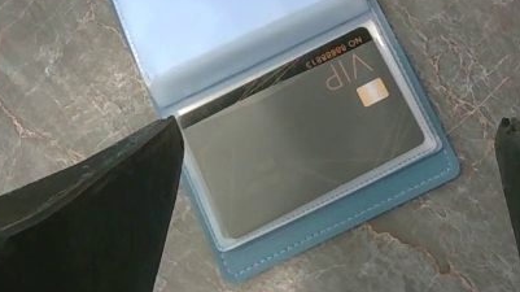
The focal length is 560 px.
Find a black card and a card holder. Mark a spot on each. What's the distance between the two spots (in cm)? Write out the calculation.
Black card: at (313, 123), depth: about 22.4 cm
Card holder: at (267, 52), depth: about 22.9 cm
Gap in the image plane: about 3.4 cm
Depth gap = 22.9 - 22.4 = 0.5 cm
Total distance = sqrt(gap in the image plane^2 + depth gap^2) = sqrt(3.4^2 + 0.5^2) = 3.4 cm
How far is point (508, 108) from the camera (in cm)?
23.2
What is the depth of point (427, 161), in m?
0.223
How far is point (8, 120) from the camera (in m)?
0.239
